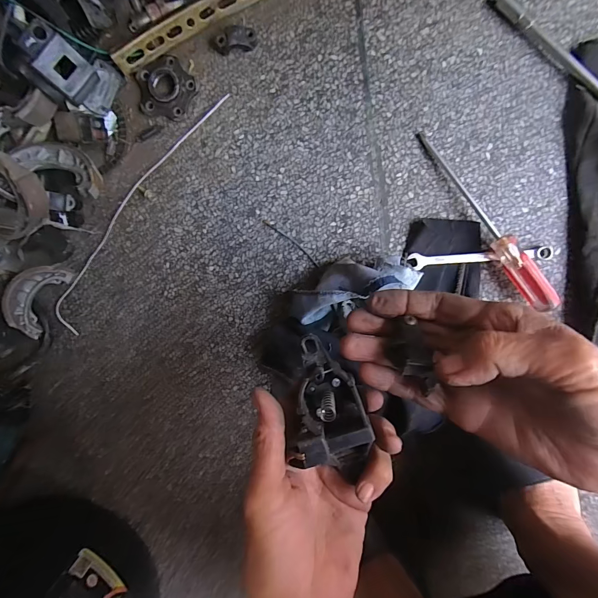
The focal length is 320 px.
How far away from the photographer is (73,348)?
0.425m

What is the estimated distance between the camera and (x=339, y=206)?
376 millimetres

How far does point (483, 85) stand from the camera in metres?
0.350

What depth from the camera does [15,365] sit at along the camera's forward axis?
0.431 m

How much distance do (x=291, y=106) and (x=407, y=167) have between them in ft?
0.486

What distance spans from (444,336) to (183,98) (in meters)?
0.376

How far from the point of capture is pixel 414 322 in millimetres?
197

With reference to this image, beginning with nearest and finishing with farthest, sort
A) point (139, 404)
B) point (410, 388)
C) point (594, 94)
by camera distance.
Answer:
point (410, 388), point (594, 94), point (139, 404)

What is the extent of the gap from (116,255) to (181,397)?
19.9cm

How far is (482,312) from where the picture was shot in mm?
183

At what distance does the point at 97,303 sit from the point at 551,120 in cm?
57.4

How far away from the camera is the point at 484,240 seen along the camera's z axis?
36.8 centimetres

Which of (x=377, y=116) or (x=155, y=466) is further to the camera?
(x=155, y=466)

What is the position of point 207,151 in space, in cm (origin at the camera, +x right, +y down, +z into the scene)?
(-10.7, -17.3, 37.7)

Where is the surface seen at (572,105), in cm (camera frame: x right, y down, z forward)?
(29.2, -20.7, 34.4)

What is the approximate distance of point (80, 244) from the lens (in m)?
0.399

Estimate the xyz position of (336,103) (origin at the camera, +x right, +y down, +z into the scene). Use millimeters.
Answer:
(43, -220, 361)

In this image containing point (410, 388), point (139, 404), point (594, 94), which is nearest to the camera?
point (410, 388)

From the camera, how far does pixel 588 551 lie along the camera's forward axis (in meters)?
0.255

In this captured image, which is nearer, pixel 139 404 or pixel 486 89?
pixel 486 89

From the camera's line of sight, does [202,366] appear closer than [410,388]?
No

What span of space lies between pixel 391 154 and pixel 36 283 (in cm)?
44.9

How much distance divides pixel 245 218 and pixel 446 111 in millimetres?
255
